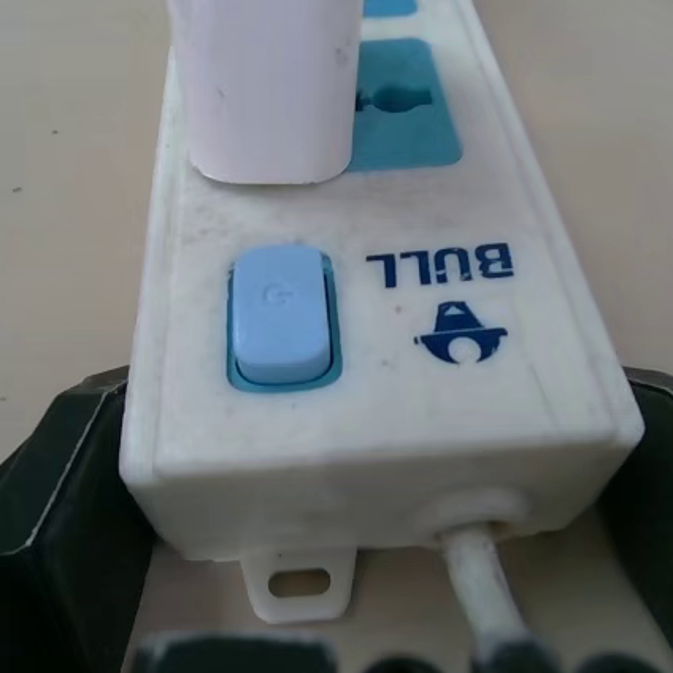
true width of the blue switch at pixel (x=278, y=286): 1 centimetre.
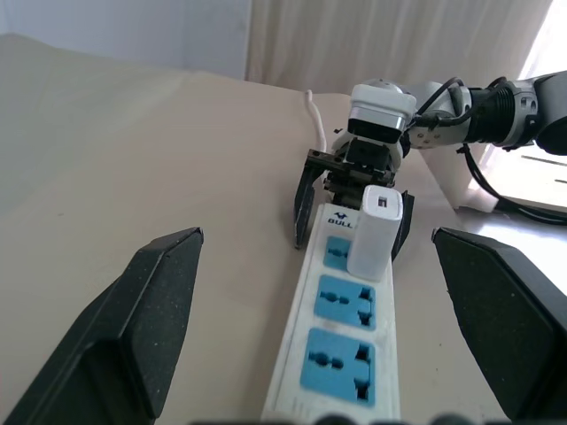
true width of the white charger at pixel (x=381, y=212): 2 centimetres.
